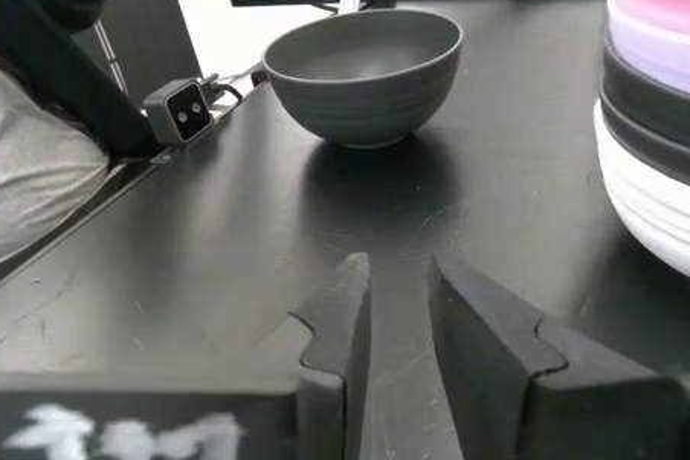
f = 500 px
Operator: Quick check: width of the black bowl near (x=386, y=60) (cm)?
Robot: 12.3 cm or so.
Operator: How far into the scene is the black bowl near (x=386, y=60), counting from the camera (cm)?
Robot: Its depth is about 42.5 cm.
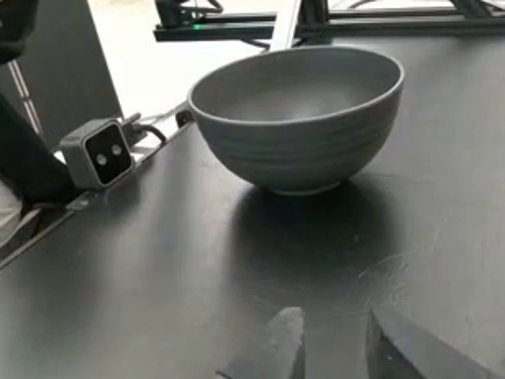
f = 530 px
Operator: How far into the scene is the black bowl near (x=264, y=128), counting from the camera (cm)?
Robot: Its depth is about 31.1 cm.
